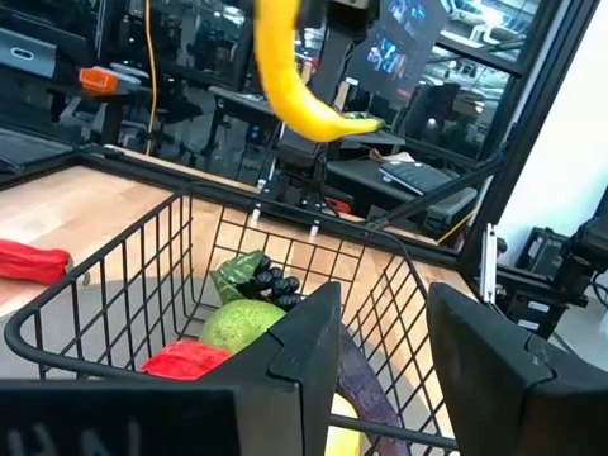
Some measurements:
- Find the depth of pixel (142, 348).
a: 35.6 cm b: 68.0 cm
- a: 35.6 cm
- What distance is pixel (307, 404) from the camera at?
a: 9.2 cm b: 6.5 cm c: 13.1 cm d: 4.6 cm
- b: 6.5 cm
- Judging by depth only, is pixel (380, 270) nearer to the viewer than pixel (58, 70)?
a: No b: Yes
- b: Yes
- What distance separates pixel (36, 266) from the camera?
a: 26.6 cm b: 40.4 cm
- b: 40.4 cm
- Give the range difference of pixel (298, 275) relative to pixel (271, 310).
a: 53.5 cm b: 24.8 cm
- b: 24.8 cm
